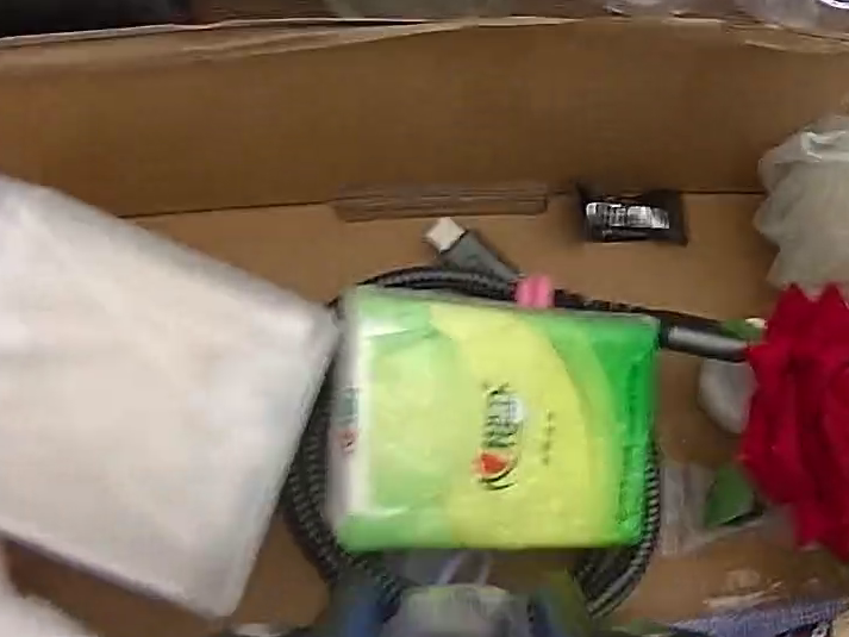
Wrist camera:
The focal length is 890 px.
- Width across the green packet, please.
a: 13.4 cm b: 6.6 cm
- b
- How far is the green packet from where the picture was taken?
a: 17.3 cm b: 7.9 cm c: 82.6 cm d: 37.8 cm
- a
